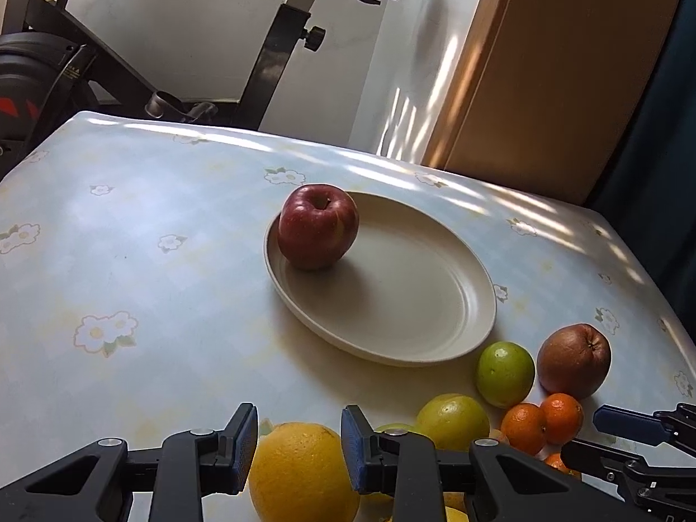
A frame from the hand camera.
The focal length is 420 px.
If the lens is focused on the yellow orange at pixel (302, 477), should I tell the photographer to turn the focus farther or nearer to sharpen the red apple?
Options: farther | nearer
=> farther
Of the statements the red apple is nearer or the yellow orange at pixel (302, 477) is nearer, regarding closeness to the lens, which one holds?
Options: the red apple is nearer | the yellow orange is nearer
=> the yellow orange is nearer
